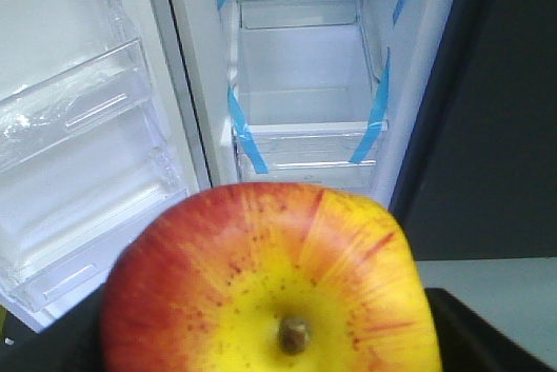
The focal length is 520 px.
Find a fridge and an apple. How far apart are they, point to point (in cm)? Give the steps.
Fridge: at (114, 87), depth ≈ 55.8 cm
Apple: at (269, 335), depth ≈ 9.4 cm
Difference across the image ≈ 22.1 cm
Depth difference = 55.8 - 9.4 = 46.4 cm
Total distance = √(difference across the image² + depth difference²) = √(22.1² + 46.4²) = 51.4 cm
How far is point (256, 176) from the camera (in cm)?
107.2
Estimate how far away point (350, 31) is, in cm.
116.8
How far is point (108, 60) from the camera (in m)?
0.53
